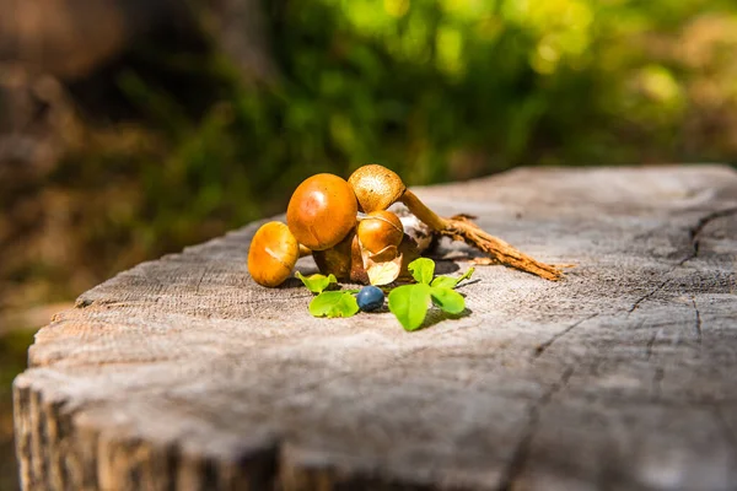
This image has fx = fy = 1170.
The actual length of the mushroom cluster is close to 4 inches.
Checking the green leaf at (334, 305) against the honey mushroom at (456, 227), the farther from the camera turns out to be the honey mushroom.
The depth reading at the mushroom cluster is 15 inches.
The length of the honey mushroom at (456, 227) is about 3 inches.
